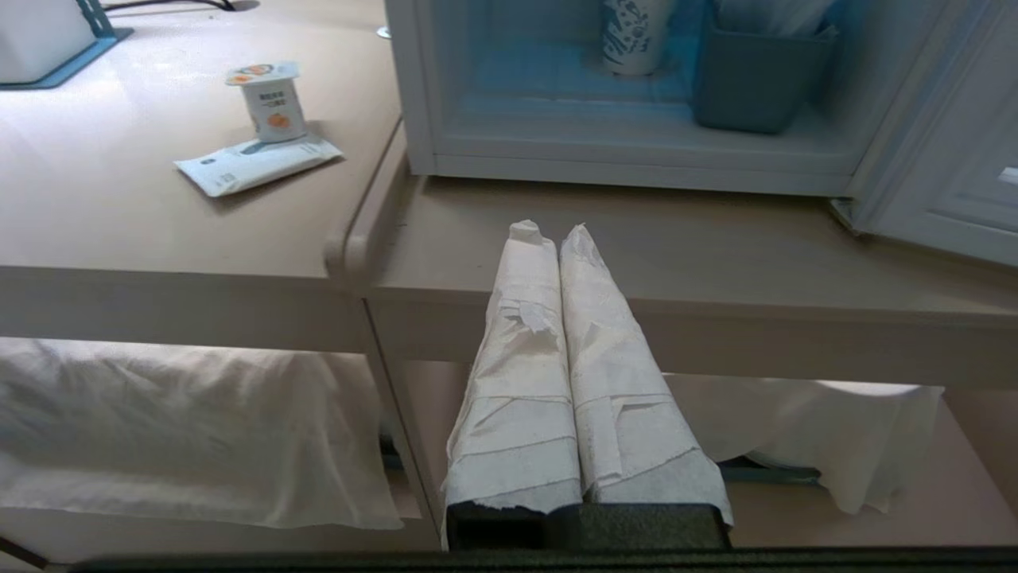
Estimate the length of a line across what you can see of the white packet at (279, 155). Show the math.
Actual size ≈ 12.0 cm
Edges: (193, 180), (329, 142)
Size in the image = √((329 − 193)² + (180 − 142)²) = 141 px
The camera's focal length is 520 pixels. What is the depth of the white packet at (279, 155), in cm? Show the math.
Distance from the camera = focal length × actual size ÷ size in the image = 520 × 12.0 ÷ 141 = 44.3 cm
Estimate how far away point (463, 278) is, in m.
0.375
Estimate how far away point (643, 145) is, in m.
0.403
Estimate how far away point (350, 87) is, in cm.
59.2
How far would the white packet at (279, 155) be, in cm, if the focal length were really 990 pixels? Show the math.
Distance from the camera = focal length × actual size ÷ size in the image = 990 × 12.0 ÷ 141 = 84.3 cm
